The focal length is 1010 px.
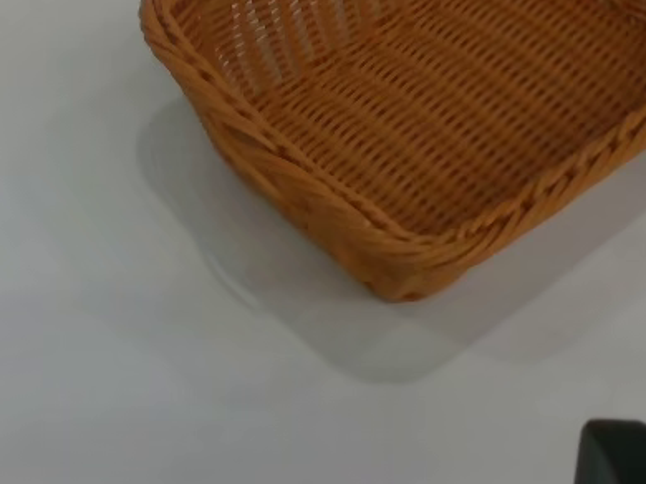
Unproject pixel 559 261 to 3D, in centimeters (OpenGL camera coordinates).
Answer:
(10.9, -0.9, -47.9)

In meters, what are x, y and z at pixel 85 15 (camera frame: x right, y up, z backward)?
(-0.134, 0.128, -0.571)

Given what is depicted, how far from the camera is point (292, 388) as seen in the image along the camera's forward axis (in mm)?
442

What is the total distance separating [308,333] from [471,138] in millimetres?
126

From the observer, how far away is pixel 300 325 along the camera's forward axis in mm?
460

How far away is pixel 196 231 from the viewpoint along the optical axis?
48.8 centimetres

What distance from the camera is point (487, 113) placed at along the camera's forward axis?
1.659 ft

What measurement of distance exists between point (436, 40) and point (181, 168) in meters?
0.147

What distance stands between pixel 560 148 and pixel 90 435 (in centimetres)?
25.6

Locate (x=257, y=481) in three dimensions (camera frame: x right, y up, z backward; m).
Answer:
(-0.027, -0.099, -0.416)

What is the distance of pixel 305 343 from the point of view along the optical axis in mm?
455

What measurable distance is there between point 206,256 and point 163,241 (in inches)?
0.90

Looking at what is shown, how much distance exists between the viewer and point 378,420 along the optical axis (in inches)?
17.17

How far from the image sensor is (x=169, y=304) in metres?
0.463

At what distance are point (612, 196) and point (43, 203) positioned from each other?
10.90 inches

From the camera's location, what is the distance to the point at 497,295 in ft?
1.523

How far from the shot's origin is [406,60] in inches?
20.62

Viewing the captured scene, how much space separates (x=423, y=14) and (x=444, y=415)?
8.67 inches
